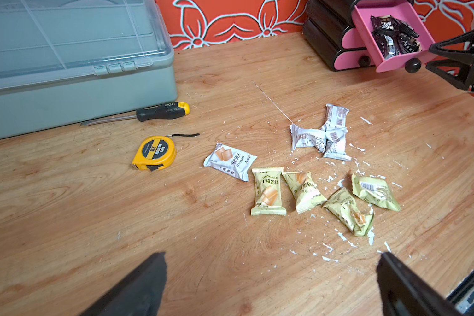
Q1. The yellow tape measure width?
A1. 65 mm

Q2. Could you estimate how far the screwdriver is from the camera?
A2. 420 mm

